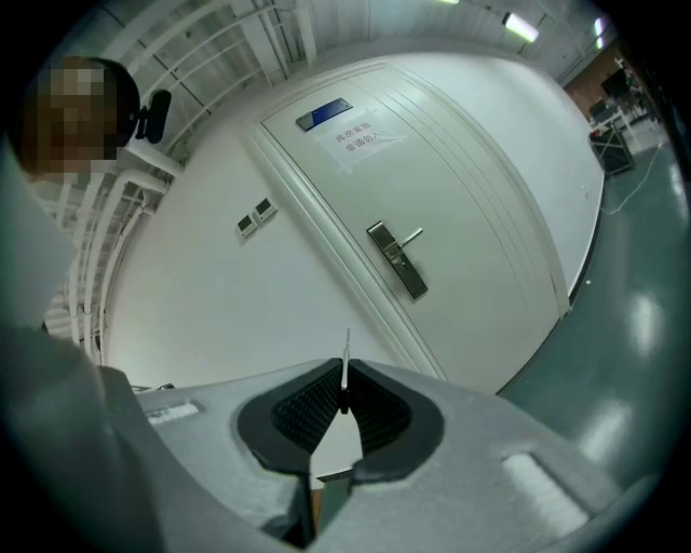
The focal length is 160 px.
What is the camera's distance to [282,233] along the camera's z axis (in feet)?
2.02

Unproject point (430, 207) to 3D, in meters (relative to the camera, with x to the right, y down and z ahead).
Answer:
(0.340, -0.277, 0.596)

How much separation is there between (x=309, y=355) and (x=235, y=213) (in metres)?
0.70

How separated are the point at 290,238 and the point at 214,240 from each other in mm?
395

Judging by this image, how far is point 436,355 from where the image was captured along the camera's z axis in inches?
24.05

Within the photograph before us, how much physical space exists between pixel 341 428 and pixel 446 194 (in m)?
1.16

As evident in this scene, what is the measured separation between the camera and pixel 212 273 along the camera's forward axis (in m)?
0.63

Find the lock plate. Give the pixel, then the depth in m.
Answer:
(397, 259), 0.603 m

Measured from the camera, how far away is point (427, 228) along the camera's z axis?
1.969 ft

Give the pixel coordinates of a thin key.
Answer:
[344, 377]

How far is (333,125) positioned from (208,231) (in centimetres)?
76.7

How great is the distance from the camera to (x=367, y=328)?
0.61 m

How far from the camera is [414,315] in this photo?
61.3 centimetres

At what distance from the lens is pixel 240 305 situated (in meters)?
0.63

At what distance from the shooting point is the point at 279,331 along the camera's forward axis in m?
0.63

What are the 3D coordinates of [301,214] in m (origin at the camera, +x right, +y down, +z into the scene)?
(-0.175, -0.242, 0.608)
